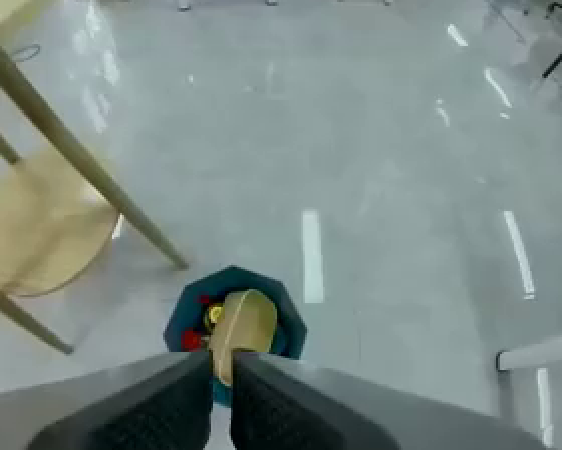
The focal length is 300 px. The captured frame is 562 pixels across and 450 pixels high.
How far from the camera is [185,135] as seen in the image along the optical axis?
3.231 ft

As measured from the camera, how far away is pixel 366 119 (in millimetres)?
1110

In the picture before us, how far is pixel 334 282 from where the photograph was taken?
2.718 feet

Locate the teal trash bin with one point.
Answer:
[288, 312]

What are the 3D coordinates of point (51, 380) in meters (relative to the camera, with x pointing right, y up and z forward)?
(-0.570, -0.422, 0.602)

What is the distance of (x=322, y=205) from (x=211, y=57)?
847 millimetres

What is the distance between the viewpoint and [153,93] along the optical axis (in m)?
1.066

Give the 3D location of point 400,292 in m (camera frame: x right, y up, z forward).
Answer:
(0.334, -0.187, 0.838)

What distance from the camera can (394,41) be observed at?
1.395m

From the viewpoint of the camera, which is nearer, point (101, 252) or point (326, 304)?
point (101, 252)

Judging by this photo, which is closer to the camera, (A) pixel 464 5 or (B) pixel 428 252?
(B) pixel 428 252

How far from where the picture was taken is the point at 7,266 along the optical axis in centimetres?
45.2

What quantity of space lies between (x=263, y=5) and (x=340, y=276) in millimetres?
1510

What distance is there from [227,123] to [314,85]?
0.411 meters

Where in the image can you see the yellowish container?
(245, 324)

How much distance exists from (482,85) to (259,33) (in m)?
1.139

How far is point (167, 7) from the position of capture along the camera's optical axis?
4.571 feet

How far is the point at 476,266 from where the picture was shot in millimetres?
903

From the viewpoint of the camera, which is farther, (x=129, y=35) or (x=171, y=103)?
(x=129, y=35)
